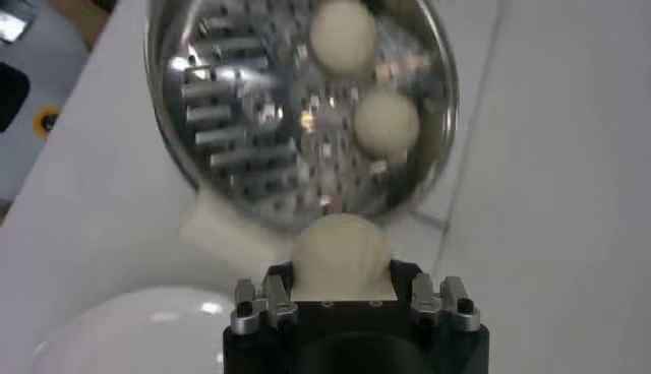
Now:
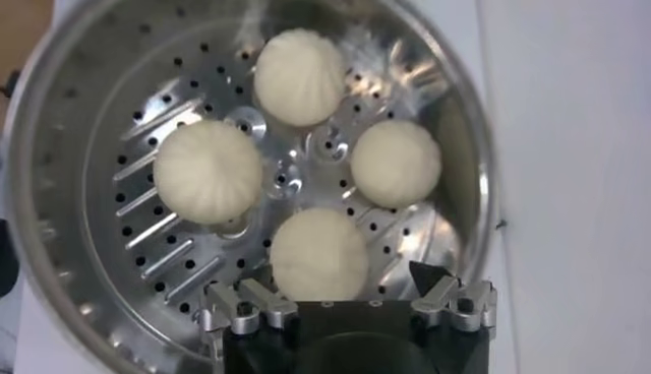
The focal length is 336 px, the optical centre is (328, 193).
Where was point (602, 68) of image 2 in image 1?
[553, 130]
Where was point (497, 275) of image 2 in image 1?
[426, 263]
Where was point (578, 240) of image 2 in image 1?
[493, 246]
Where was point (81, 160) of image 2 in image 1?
[178, 20]
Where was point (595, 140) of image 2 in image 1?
[530, 179]
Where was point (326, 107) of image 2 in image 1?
[356, 60]
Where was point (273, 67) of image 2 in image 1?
[332, 17]
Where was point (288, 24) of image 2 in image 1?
out of view
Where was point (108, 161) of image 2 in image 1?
[192, 30]
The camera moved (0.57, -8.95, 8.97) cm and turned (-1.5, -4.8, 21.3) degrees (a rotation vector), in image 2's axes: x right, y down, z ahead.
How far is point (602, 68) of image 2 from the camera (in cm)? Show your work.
Match in image 1: (553, 130)
Lens distortion: small
Corrected for the turn = (553, 130) rotated by (1.5, 4.8, -21.3) degrees = (554, 29)
Shift in x = 554 - 602 = -48 px
Pixels from centre = 554 - 328 = 226 px
Depth = (focal length * move right - pixels from centre * move ahead) / shift = (336 * 0.57 - 226 * 8.97) / (-48) = (191.52 - 2027.22) / (-48) = -1835.7 / (-48) = 38.2 cm
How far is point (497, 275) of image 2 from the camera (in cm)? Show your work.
Match in image 1: (426, 263)
Lens distortion: small
Corrected for the turn = (426, 263) rotated by (1.5, 4.8, -21.3) degrees = (474, 209)
Shift in y = 209 - 275 = -66 px
Pixels from centre = 209 - 193 = 16 px
Depth = (focal length * move down - pixels from centre * move ahead) / shift = (336 * (-8.95) - 16 * 8.97) / (-66) = (-3007.2 - 143.52) / (-66) = -3150.72 / (-66) = 47.7 cm
